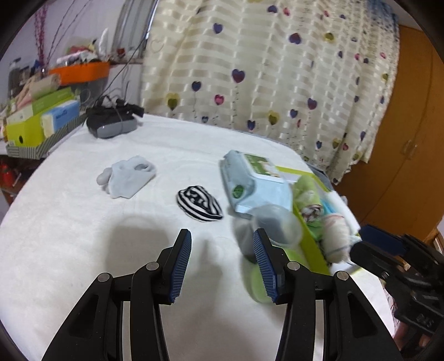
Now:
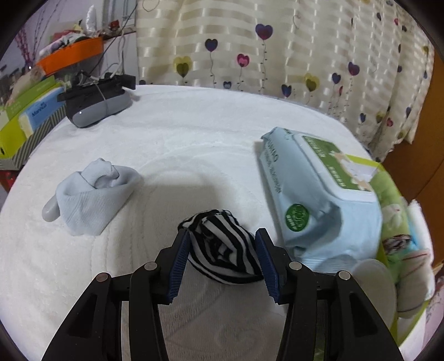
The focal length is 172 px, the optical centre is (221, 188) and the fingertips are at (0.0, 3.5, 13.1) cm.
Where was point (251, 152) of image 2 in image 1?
[217, 165]
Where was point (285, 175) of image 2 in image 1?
[233, 173]
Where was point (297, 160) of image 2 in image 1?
[239, 165]
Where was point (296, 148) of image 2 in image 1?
[239, 159]
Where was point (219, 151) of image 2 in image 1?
[198, 164]
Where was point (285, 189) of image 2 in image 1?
[233, 179]
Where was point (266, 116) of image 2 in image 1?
[231, 144]
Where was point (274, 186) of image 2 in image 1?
[227, 179]
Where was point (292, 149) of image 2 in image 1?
[237, 160]
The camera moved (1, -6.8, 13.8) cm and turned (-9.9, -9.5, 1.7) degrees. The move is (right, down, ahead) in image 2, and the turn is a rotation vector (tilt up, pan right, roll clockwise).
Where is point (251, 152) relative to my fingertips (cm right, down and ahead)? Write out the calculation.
Match in image 1: (217, 165)
Lens distortion: small
Without the rotation = (217, 165) rotated by (9.9, 9.5, -1.7) degrees = (245, 133)
Shift in y = 133 − 152 = -19 px
Pixels from centre = 133 − 188 = -55 px
Depth = (focal length × move down − pixels from centre × move ahead) / shift = (172 × (-6.8) − (-55) × 13.8) / (-19) = (-1169.6 − (-759)) / (-19) = -410.6 / (-19) = 21.6 cm
Right of the camera ≈ 3.9 cm
Down from the camera ≈ -4.7 cm
Offset = (right, down, depth) − fingertips = (3.9, -4.7, 21.6) − (0.0, 3.5, 13.1) = (3.9, -8.2, 8.5) cm
Would the fingertips close on that exact spot? no
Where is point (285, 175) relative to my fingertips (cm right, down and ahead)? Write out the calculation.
Match in image 1: (233, 173)
Lens distortion: small
Without the rotation = (233, 173) rotated by (9.9, 9.5, -1.7) degrees = (262, 141)
Shift in y = 141 − 175 = -34 px
Pixels from centre = 141 − 188 = -47 px
Depth = (focal length × move down − pixels from centre × move ahead) / shift = (172 × (-6.8) − (-47) × 13.8) / (-34) = (-1169.6 − (-648.6)) / (-34) = -521 / (-34) = 15.3 cm
Right of the camera ≈ 6.0 cm
Down from the camera ≈ -1.2 cm
Offset = (right, down, depth) − fingertips = (6.0, -1.2, 15.3) − (0.0, 3.5, 13.1) = (6.0, -4.7, 2.2) cm
Would the fingertips close on that exact spot? no
